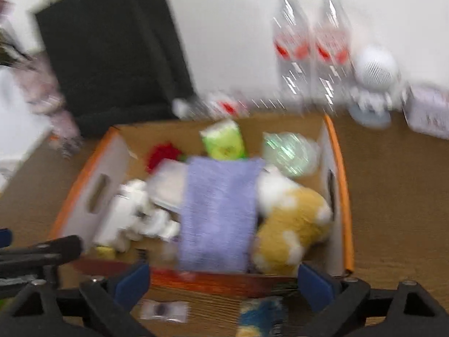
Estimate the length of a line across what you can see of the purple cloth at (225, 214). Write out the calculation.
Real size ≈ 8.8 cm
Opposite edges: (181, 209), (257, 218)
Apparent size = √((257 − 181)² + (218 − 209)²) = 77 px
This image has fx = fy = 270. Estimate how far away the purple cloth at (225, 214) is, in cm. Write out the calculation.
Distance from the camera = focal length × real size ÷ apparent size = 270 × 8.8 ÷ 77 = 30.9 cm
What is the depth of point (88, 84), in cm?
43.5
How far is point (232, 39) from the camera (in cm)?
43.2
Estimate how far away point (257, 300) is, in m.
0.25
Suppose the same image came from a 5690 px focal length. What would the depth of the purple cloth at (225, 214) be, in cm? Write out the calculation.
Distance from the camera = focal length × real size ÷ apparent size = 5690 × 8.8 ÷ 77 = 650.3 cm
